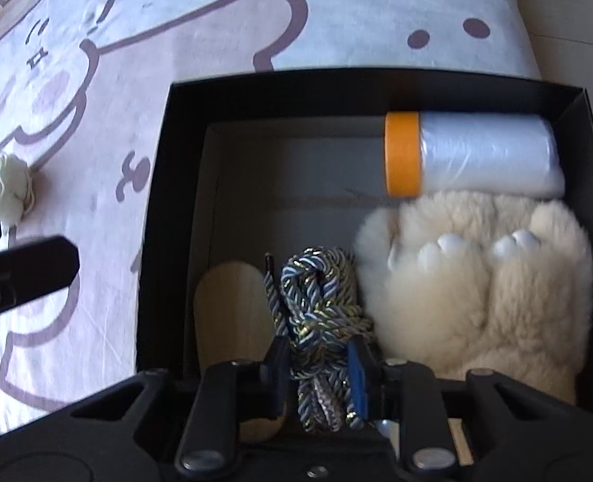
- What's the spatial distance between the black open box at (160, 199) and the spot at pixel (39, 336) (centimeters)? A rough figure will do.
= 18
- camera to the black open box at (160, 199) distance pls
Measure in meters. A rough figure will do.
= 0.17
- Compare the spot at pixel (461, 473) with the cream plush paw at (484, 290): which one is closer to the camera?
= spot at pixel (461, 473)
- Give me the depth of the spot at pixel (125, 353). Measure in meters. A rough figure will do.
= 0.23
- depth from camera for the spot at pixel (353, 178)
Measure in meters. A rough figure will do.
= 0.21
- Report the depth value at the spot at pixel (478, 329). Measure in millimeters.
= 127
